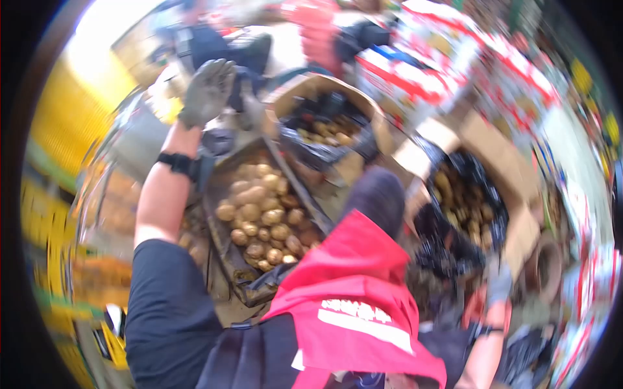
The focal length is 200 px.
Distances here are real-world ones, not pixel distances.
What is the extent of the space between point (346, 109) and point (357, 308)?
86.7 centimetres

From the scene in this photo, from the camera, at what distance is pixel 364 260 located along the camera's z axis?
0.443m

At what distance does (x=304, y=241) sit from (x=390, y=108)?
853 millimetres

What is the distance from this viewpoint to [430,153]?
65.9 cm

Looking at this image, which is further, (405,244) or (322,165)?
(405,244)

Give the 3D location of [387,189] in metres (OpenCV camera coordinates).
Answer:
(0.139, -0.035, 0.428)

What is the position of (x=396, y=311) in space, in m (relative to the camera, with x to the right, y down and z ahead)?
(0.161, 0.236, 0.378)

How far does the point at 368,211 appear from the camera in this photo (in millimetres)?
431

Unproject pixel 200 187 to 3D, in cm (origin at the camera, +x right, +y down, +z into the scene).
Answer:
(-22.5, -3.1, 30.9)

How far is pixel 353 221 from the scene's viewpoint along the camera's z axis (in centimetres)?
43.3

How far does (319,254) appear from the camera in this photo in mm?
473

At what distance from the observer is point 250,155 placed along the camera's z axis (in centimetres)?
97.1

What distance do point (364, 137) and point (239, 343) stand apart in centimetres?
77.7

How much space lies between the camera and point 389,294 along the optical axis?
0.398 m

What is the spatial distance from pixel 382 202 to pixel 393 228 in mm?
69

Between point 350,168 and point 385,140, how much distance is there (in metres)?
0.201

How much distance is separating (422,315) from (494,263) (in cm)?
48.0

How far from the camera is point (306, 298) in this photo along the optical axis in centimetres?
39.2

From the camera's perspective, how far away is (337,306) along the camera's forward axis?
1.219ft
